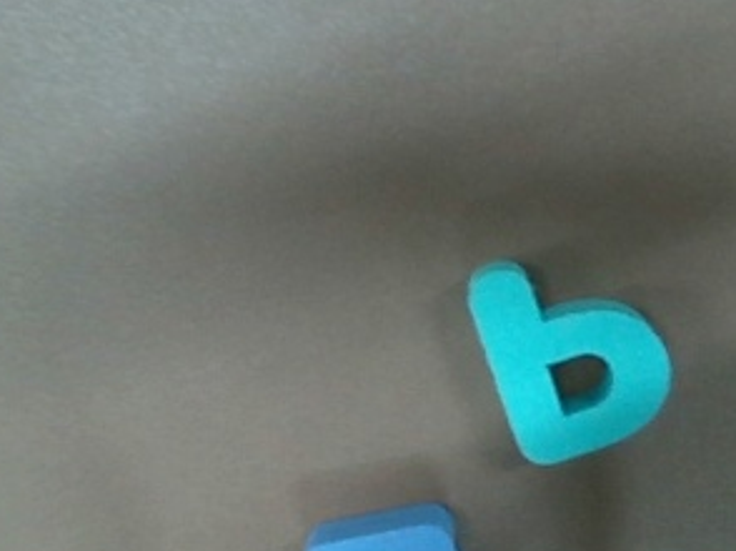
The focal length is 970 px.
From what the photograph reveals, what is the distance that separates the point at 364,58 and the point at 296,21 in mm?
11

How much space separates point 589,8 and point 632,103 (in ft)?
0.048

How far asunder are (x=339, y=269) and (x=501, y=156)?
0.029 metres

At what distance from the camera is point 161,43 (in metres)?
0.139

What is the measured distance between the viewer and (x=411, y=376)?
5.86 inches

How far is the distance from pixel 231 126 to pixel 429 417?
5.3 cm

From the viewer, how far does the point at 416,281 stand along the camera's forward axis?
0.145m

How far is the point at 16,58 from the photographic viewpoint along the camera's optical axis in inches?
5.51

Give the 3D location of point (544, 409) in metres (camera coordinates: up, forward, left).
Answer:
(-0.020, 0.142, -0.026)

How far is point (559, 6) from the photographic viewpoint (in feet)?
0.446

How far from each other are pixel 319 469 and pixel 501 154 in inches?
2.23

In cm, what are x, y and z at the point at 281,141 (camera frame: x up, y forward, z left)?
(1.9, 14.1, 1.2)

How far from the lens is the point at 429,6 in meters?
0.137

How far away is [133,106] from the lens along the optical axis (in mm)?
141

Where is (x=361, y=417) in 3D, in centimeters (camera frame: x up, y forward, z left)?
(-2.2, 15.1, 0.1)

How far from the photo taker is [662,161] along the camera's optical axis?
0.140 meters

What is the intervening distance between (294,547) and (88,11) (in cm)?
8.6

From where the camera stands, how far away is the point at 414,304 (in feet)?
0.480
